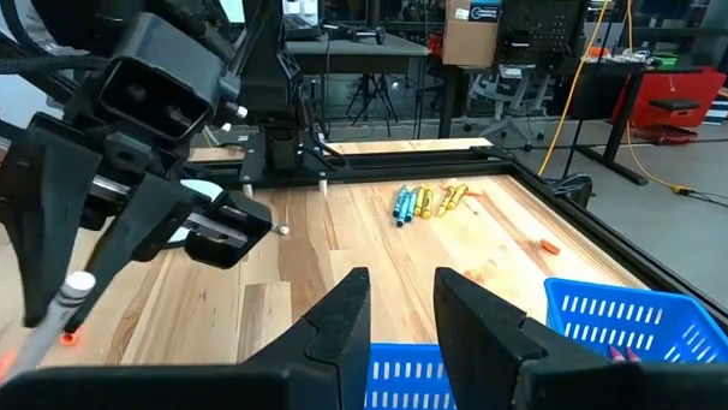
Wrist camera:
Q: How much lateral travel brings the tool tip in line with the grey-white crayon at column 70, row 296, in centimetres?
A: left: 13.0 centimeters
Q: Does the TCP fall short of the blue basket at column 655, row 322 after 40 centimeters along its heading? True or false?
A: false
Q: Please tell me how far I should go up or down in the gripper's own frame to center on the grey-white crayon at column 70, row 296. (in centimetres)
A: down: 2.8 centimeters
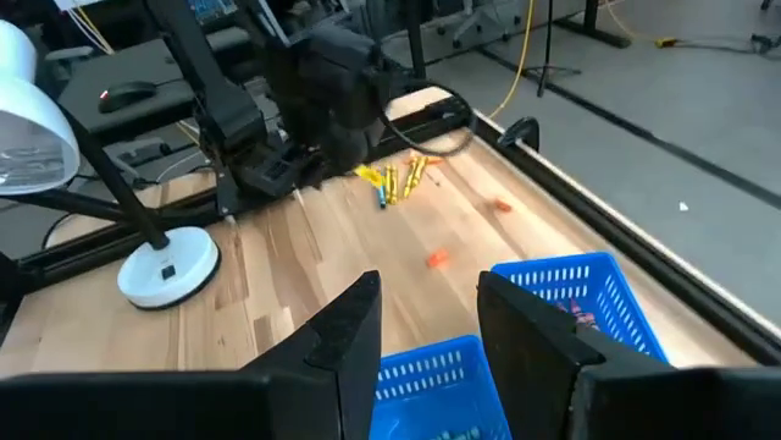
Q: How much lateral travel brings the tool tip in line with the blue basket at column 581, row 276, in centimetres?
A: right: 16.6 centimeters
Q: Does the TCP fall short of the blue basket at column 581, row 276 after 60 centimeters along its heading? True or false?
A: false
